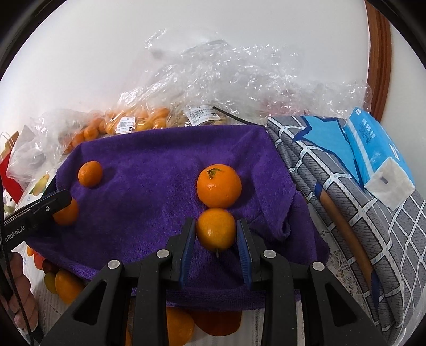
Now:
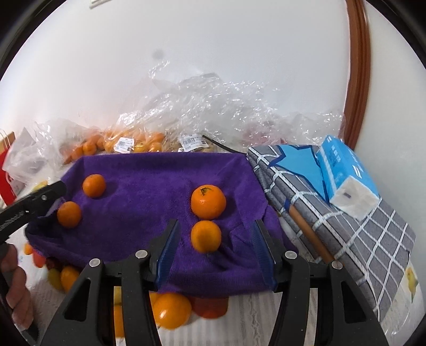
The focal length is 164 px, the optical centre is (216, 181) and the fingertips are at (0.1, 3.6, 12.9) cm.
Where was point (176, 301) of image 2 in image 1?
[173, 319]
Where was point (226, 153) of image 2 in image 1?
[242, 125]
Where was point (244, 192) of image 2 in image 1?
[264, 171]
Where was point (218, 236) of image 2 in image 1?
[232, 229]
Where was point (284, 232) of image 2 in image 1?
[313, 224]
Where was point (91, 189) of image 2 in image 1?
[86, 178]
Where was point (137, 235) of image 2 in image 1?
[136, 229]
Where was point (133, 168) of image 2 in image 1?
[134, 149]
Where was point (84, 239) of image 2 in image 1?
[79, 236]
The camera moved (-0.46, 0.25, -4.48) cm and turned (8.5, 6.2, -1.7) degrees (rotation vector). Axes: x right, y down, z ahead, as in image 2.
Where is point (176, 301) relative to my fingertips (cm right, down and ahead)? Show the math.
In image 1: (173, 319)
Lens distortion: too large to triangulate
Depth ≈ 10.1 cm
Right of the camera ≈ -3.1 cm
Down from the camera ≈ 9.5 cm
From the fingertips = (right, down, depth) − fingertips = (-3.1, 9.5, 10.1) − (0.1, 3.6, 12.9) = (-3.2, 5.9, -2.8) cm
Would the fingertips close on that exact spot? no
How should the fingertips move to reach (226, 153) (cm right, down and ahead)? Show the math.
In image 1: (242, 125)
Lens distortion: small
Without the rotation = (242, 125) rotated by (-8.5, -6.2, 1.7) degrees = (225, 152)
Shift in x = 225 − 226 = -1 px, too small to triangulate
Depth ≈ 27.5 cm
Right of the camera ≈ 1.8 cm
Down from the camera ≈ -4.6 cm
From the fingertips = (right, down, depth) − fingertips = (1.8, -4.6, 27.5) − (0.1, 3.6, 12.9) = (1.7, -8.2, 14.6) cm
Would the fingertips close on that exact spot? no
